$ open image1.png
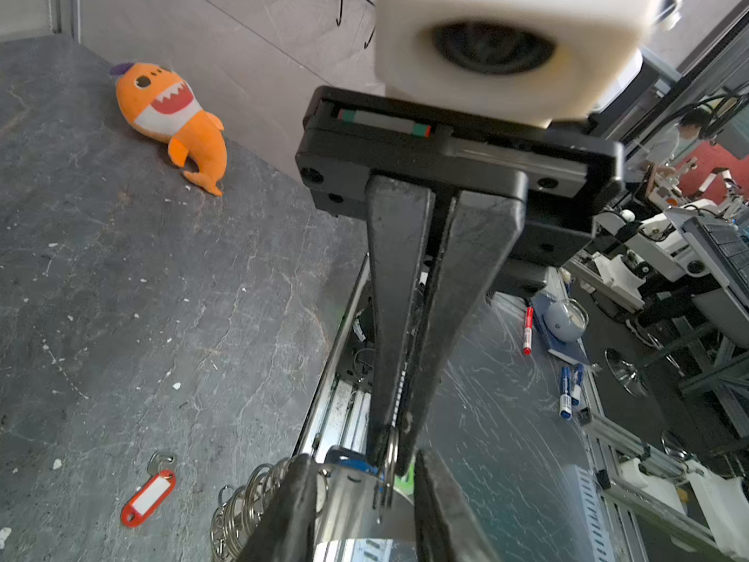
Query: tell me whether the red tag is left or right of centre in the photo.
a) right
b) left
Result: b
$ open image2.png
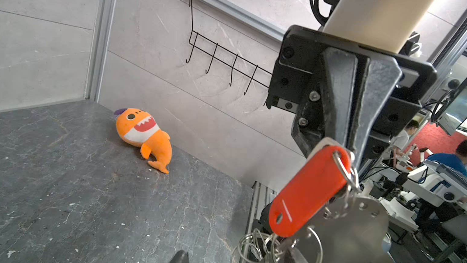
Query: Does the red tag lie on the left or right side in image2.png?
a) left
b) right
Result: b
